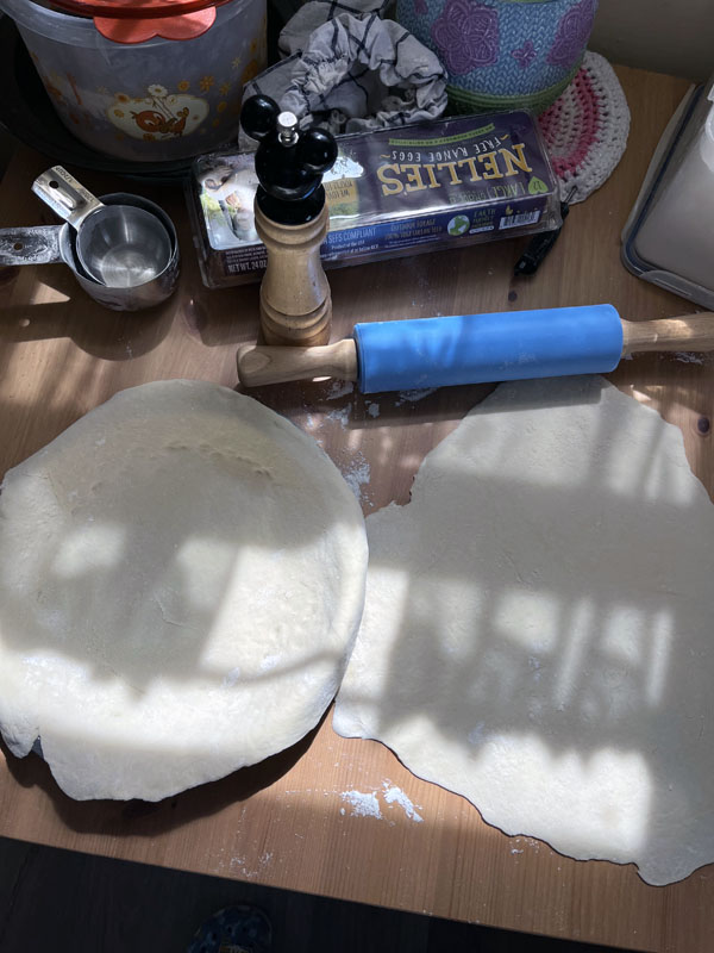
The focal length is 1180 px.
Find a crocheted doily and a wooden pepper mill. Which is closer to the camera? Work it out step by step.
Crocheted doily: pixel (587, 129), depth ≈ 107.3 cm
Wooden pepper mill: pixel (290, 222), depth ≈ 85.1 cm
Depths: 85.1 < 107.3
Closer to the camera: wooden pepper mill
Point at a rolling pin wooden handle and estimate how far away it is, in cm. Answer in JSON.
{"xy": [295, 363], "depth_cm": 95.8}
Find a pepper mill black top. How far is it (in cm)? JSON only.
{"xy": [287, 162], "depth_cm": 81.7}
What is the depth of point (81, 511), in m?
0.934
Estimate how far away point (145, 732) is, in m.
0.882
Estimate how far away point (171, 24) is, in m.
0.891
